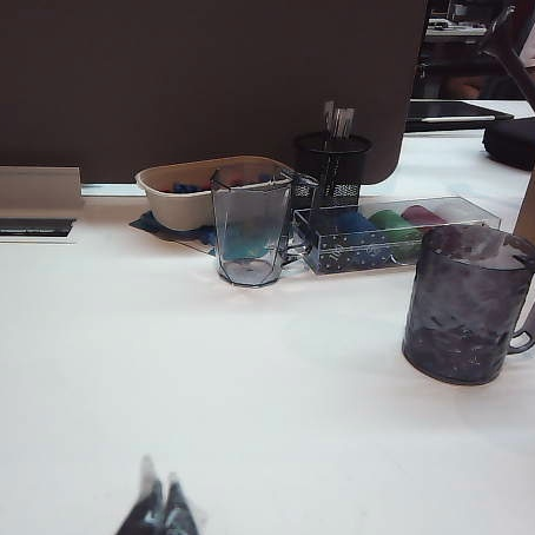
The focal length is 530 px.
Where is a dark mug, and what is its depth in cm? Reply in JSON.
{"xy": [471, 305], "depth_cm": 36.8}
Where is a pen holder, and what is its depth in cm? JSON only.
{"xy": [334, 159], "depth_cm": 61.7}
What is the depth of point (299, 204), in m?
0.58
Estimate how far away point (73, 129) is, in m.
0.68
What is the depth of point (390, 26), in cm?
62.8
